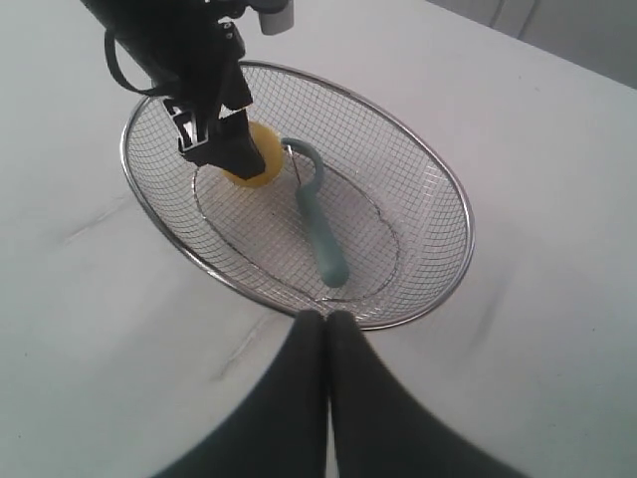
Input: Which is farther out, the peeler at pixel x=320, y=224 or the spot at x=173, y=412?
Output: peeler at pixel x=320, y=224
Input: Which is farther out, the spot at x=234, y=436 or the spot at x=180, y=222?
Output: spot at x=180, y=222
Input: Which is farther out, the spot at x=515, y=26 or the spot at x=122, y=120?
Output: spot at x=515, y=26
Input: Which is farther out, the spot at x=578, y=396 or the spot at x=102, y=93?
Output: spot at x=102, y=93
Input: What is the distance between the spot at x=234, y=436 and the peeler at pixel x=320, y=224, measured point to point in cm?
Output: 38
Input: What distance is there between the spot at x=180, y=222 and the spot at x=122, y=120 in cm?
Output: 15
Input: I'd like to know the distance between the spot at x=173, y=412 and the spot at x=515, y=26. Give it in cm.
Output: 84
